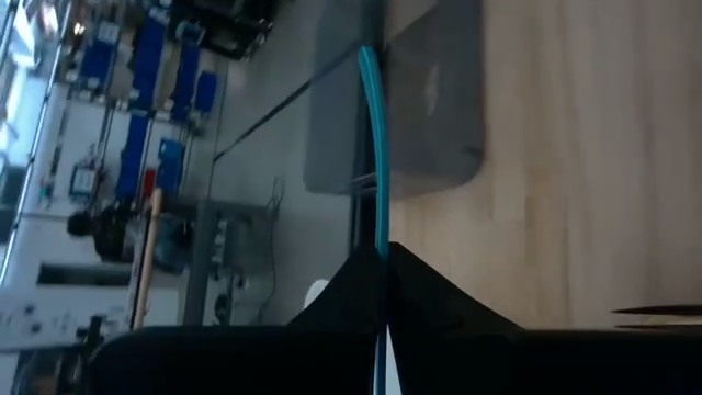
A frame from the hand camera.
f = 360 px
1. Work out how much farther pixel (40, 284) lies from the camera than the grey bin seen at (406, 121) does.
290 centimeters
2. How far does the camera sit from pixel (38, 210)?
348 centimeters
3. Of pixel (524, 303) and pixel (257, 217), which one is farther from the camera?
pixel (257, 217)
